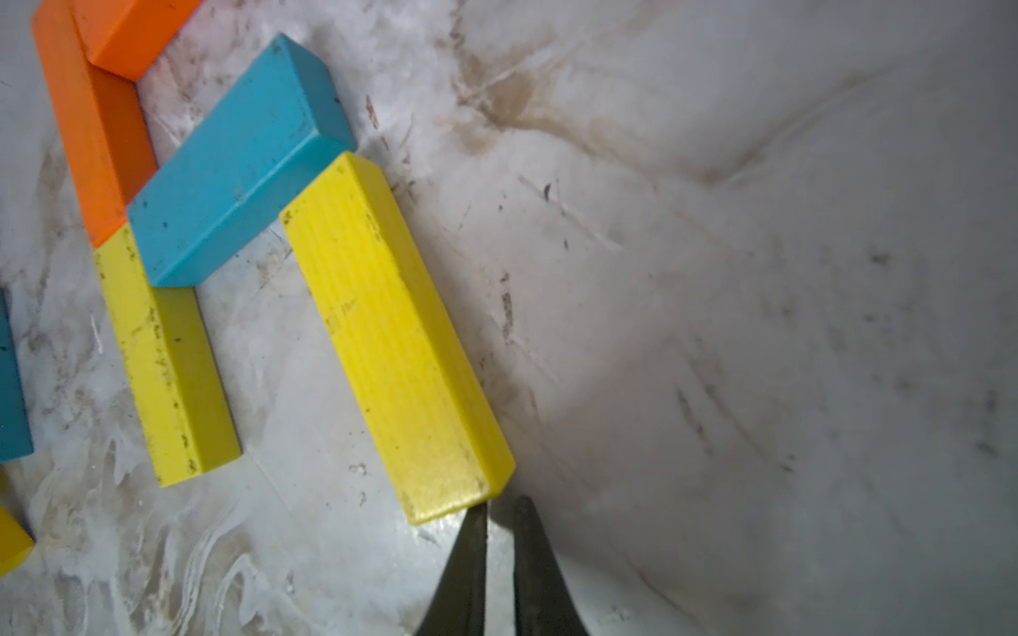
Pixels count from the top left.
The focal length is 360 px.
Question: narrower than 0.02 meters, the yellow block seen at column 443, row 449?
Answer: No.

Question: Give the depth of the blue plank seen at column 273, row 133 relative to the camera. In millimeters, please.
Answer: 99 millimeters.

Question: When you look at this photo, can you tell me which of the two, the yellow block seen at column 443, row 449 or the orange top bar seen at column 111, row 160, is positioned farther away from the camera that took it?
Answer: The orange top bar.

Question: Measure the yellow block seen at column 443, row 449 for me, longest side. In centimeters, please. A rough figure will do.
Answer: 9 centimeters.

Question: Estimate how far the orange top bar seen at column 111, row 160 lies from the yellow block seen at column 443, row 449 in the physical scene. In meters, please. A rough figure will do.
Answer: 0.16 meters.

